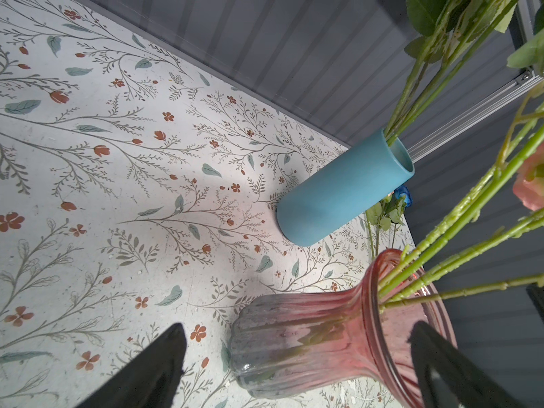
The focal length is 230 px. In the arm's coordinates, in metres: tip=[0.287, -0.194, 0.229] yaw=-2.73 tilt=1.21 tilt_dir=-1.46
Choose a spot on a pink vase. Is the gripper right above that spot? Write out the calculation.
Pink vase: at (305, 340)
Spot straight below the gripper: (166, 364)
Offset right in the picture ≈ 0.079 m
Offset up in the picture ≈ 0.013 m
Picture right, in the arm's axes = (cos(yaw), sin(yaw)) = (cos(-2.73), sin(-2.73)) = (-0.916, -0.400)
Picture up, in the arm's axes = (-sin(yaw), cos(yaw)) = (0.400, -0.916)
Move = offset right × picture right + offset up × picture up = 0.079 × (-0.916, -0.400) + 0.013 × (0.400, -0.916) = (-0.067, -0.044) m
Goal = tip + move = (0.287, -0.194) + (-0.067, -0.044) = (0.220, -0.238) m
Distance to move = √((-0.067)² + (-0.044)²) = 0.080 m
Lined up (within 0.02 m)? 0.080 ≥ 0.02, so no
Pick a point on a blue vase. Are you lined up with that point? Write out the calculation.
Blue vase: at (344, 189)
Spot straight below the gripper: (166, 364)
Offset right in the picture ≈ 0.131 m
Offset up in the picture ≈ 0.184 m
Picture right, in the arm's axes = (cos(yaw), sin(yaw)) = (cos(-2.73), sin(-2.73)) = (-0.916, -0.400)
Picture up, in the arm's axes = (-sin(yaw), cos(yaw)) = (0.400, -0.916)
Move = offset right × picture right + offset up × picture up = 0.131 × (-0.916, -0.400) + 0.184 × (0.400, -0.916) = (-0.046, -0.221) m
Goal = tip + move = (0.287, -0.194) + (-0.046, -0.221) = (0.241, -0.415) m
Distance to move = √((-0.046)² + (-0.221)²) = 0.226 m
Lined up (within 0.02 m)? 0.226 ≥ 0.02, so no
